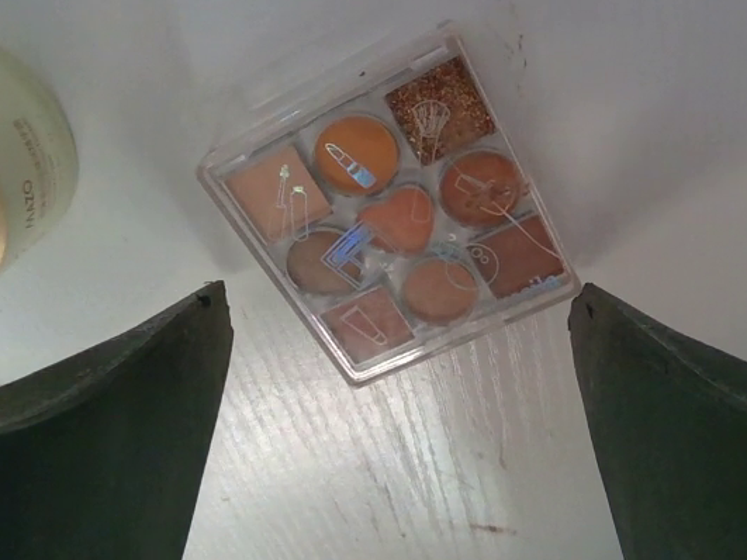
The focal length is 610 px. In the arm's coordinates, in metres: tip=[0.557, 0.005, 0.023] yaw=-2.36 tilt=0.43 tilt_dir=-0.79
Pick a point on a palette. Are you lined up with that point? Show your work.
Palette: pixel (374, 194)
Going straight down, the gripper lands at: (401, 284)
Gap right in the picture ~ -0.006 m
Gap up in the picture ~ 0.025 m
Picture right, in the arm's axes = (cos(yaw), sin(yaw)) = (cos(-2.36), sin(-2.36)) = (-0.710, -0.704)
Picture up, in the arm's axes = (-sin(yaw), cos(yaw)) = (0.704, -0.710)
Move = gap right * picture right + gap up * picture up = -0.006 * (-0.710, -0.704) + 0.025 * (0.704, -0.710) = (0.022, -0.014) m
Goal = tip + move = (0.557, 0.005) + (0.022, -0.014) = (0.579, -0.009) m
Distance to move = sqrt(0.022**2 + (-0.014)**2) = 0.026 m
Lined up (within 0.02 m)? 0.026 >= 0.02, so no
